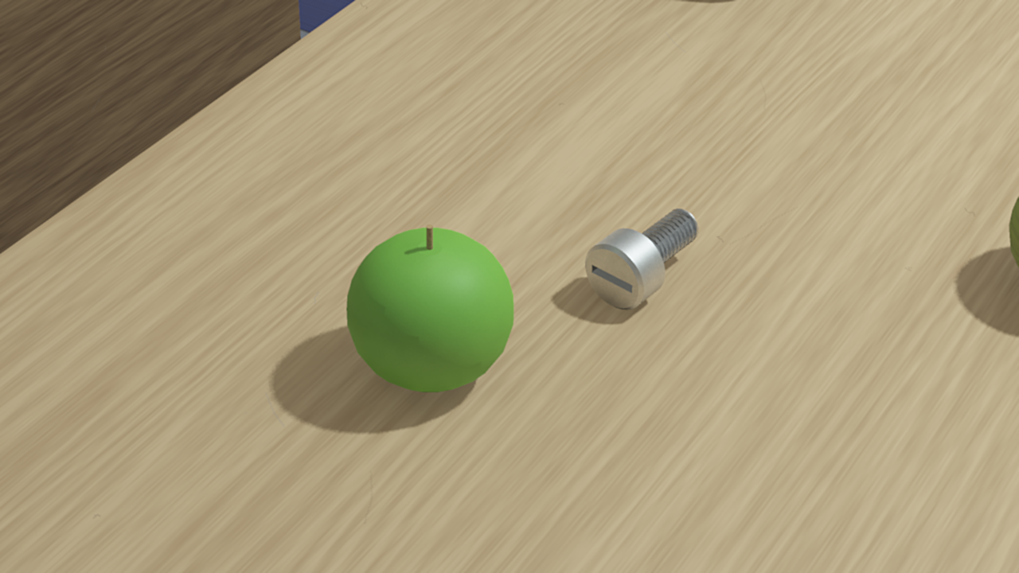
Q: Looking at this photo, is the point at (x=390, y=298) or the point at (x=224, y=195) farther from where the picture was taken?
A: The point at (x=224, y=195)
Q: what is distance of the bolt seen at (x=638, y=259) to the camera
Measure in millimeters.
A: 772 millimeters
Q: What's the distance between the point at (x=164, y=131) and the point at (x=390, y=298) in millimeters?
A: 743 millimeters
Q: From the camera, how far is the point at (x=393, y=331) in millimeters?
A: 712 millimeters
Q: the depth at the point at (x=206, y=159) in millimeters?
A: 871 millimeters
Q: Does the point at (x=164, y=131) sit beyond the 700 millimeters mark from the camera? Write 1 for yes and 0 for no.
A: 1
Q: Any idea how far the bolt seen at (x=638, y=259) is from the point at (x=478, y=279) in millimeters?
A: 84 millimeters
